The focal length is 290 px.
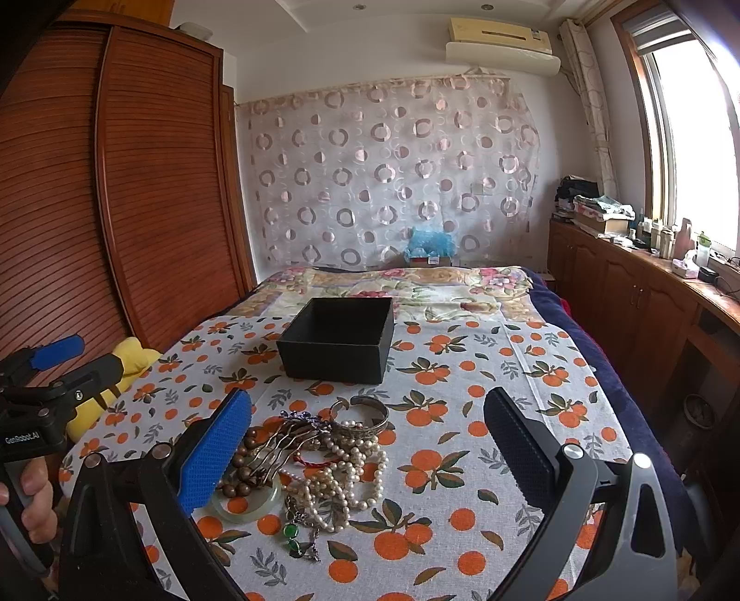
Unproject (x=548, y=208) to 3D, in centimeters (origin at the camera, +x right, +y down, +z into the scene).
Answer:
(139.9, -80.5, 178.7)

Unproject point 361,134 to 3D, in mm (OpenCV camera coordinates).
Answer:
(-53, -1312, 1820)

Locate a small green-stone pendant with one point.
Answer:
[292,532]

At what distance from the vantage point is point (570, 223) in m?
1.589

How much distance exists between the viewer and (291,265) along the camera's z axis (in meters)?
2.369

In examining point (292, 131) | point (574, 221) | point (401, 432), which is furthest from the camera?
point (292, 131)

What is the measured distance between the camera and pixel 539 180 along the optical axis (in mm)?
1710

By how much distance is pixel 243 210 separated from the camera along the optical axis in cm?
219.2

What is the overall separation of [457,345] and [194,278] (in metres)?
1.129

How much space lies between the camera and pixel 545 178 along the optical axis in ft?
5.549

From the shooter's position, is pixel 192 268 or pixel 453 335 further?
pixel 192 268

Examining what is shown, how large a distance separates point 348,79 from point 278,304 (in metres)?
1.811

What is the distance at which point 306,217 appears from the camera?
2.168 meters

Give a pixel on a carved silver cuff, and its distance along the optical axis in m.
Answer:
(363, 414), 0.293 m

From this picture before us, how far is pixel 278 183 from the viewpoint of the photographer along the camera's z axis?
6.786 ft

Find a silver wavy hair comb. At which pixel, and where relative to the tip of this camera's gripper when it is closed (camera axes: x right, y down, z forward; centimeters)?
[282, 439], offset (-8.9, 9.5, 13.4)

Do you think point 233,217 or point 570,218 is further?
point 570,218

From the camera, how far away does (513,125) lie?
1.565 metres

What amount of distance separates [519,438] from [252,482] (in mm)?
230

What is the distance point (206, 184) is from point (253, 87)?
1.488 metres

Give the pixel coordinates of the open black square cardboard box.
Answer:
(336,340)
